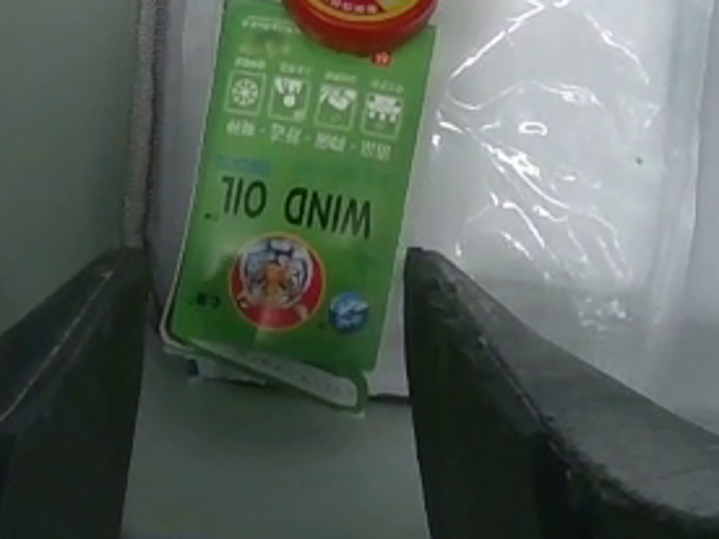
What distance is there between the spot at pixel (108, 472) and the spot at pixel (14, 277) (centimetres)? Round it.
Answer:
4 centimetres
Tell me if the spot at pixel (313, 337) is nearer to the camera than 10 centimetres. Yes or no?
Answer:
no
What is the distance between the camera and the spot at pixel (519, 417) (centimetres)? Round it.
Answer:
9 centimetres
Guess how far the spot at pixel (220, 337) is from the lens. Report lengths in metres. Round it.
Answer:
0.17 metres
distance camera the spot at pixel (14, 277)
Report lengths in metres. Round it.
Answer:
0.14 metres
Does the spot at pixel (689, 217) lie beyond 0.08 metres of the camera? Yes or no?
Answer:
yes
